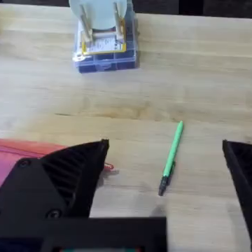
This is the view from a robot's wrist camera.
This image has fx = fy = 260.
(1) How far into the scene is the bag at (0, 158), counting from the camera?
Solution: Around 410 mm.
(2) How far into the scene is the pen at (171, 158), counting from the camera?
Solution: Around 449 mm.
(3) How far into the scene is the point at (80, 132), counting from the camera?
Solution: Around 510 mm.
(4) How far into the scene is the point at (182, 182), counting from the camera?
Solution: Around 433 mm.
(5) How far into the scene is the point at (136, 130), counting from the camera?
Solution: Around 494 mm.
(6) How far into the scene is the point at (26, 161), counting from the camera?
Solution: Around 151 mm.
